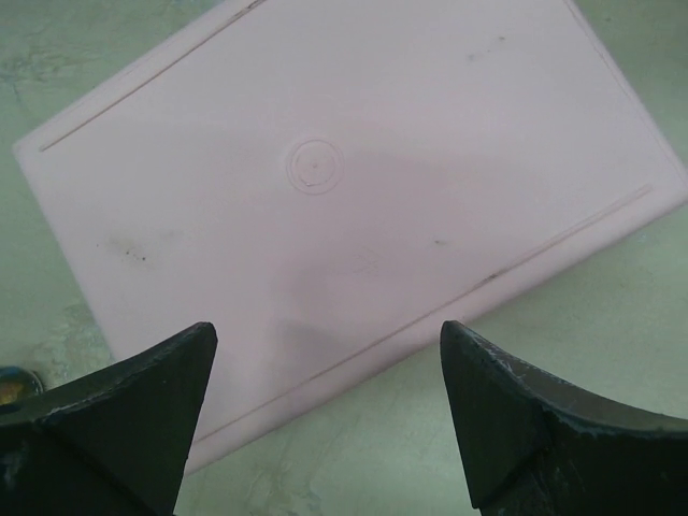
**Which is more close to camera, point (x=572, y=97) or point (x=17, y=252)?**
point (x=572, y=97)

**Which is more close to camera, point (x=196, y=34) or point (x=460, y=358)?**
point (x=460, y=358)

**Which is more close to camera, point (x=605, y=381) or point (x=611, y=84)?**
point (x=611, y=84)

**What's the camera's distance to point (x=216, y=386)? Round it.**
19 cm

